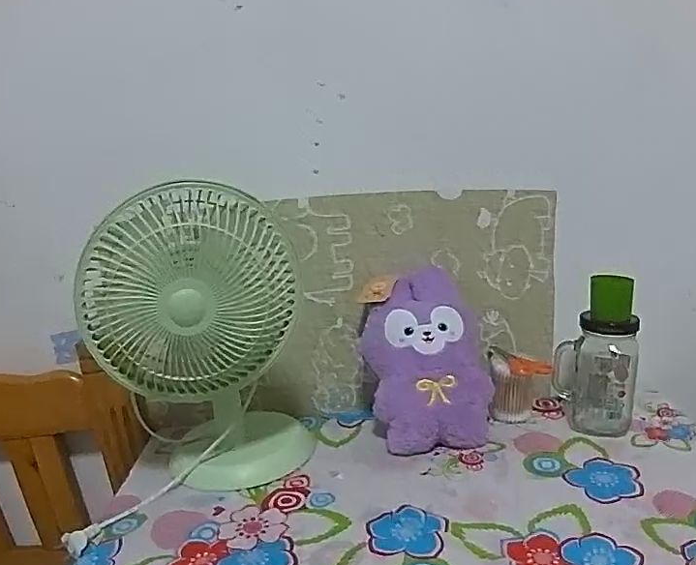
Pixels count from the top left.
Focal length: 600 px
Pixel <551, 1> and pixel <256, 491>: which of them is farther from the lens?
Options: pixel <551, 1> | pixel <256, 491>
Answer: pixel <551, 1>
How far apart are pixel <596, 456> and pixel <504, 465> in real space, point to point?
Options: 6.5 cm | 11.0 cm
Answer: 11.0 cm
Which object lies further away from the lens, pixel <46, 360> or pixel <504, 465>?
Options: pixel <504, 465> | pixel <46, 360>
Answer: pixel <46, 360>
Where along the depth axis is pixel <596, 456>, counting from the camera?
Options: 99.7 cm | 60.3 cm
Answer: 60.3 cm
At what distance from the camera does pixel <530, 416> appear?
Options: 72.4 cm | 41.4 cm | 126.5 cm
Answer: 72.4 cm
From the camera, how far is pixel <535, 33>?
Options: 41.4 cm | 24.2 cm | 70.7 cm
Answer: 70.7 cm
how far is it pixel <551, 1> to pixel <530, 416>
Options: 31.0 cm | 99.4 cm | 177.9 cm | 55.5 cm
Answer: 55.5 cm
